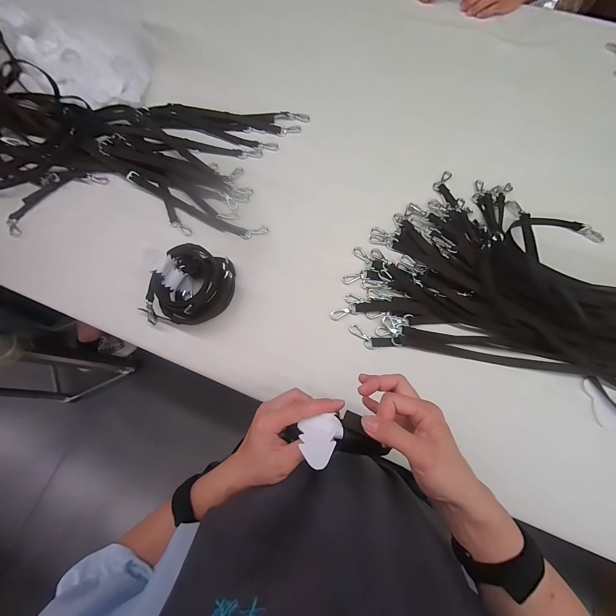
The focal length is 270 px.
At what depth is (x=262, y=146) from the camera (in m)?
0.64

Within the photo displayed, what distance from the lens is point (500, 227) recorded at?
541mm

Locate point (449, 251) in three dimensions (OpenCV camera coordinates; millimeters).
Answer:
(273, -109, 517)

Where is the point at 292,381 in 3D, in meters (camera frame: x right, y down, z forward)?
(-0.028, 0.134, 0.486)

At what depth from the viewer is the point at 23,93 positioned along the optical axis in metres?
0.68

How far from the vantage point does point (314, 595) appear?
8.01 inches

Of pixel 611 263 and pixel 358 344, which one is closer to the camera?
pixel 358 344

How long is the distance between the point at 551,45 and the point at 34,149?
1342 mm

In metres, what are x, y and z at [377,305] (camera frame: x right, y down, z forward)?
(0.130, -0.005, 0.501)

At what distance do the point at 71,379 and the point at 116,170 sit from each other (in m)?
1.14

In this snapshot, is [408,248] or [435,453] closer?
[435,453]

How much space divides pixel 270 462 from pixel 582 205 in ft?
3.01

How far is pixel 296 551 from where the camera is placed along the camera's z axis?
9.14 inches

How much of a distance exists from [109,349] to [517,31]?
1.80 metres

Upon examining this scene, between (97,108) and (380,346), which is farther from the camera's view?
(97,108)

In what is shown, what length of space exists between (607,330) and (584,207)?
1.358 ft

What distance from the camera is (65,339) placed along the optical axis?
3.447 feet

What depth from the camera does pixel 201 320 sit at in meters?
0.49

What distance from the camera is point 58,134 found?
24.18 inches

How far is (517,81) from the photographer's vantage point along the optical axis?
2.409 feet

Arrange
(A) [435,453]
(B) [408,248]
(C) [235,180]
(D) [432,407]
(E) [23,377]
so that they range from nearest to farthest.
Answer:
(A) [435,453] < (D) [432,407] < (B) [408,248] < (C) [235,180] < (E) [23,377]

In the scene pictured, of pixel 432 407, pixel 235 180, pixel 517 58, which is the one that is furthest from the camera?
pixel 517 58

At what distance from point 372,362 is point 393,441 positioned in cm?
24.7
